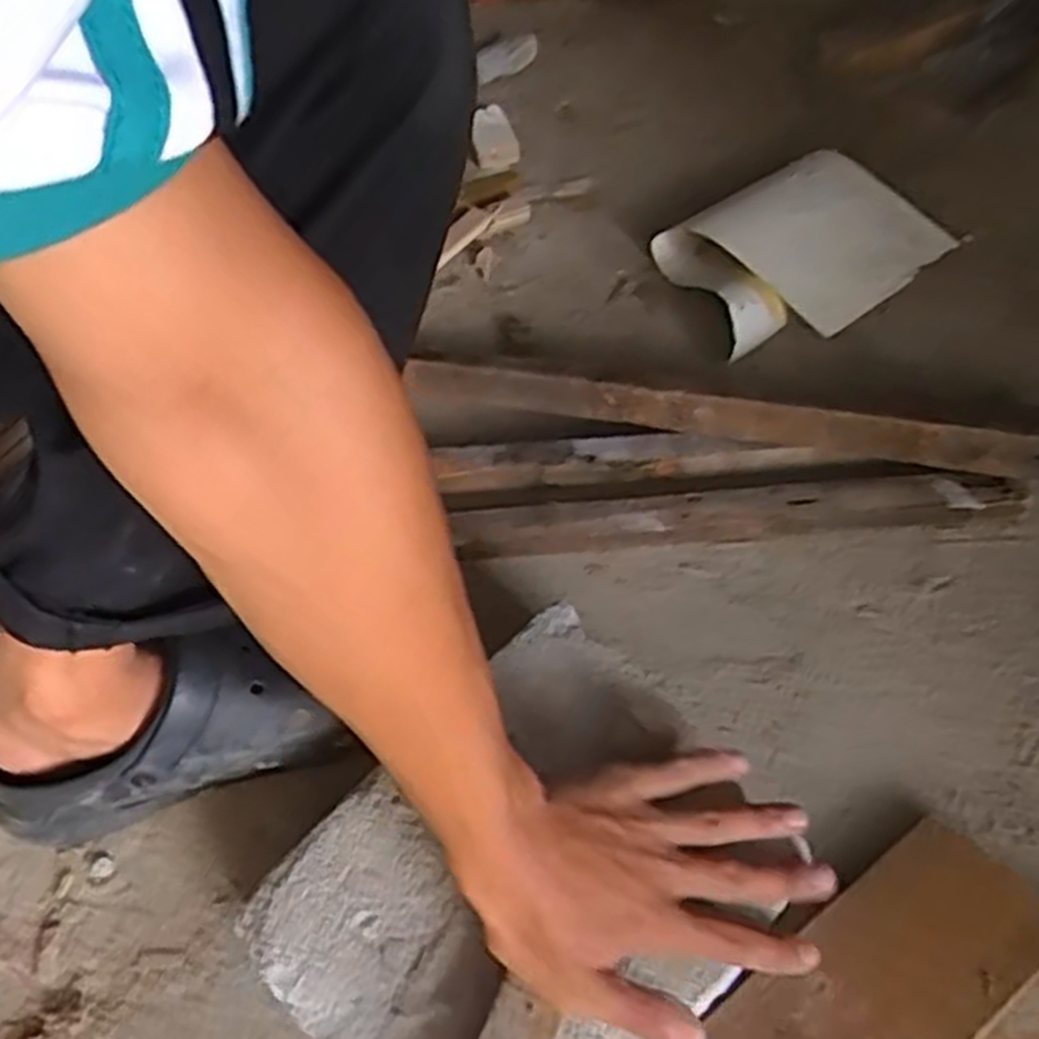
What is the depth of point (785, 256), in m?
0.763
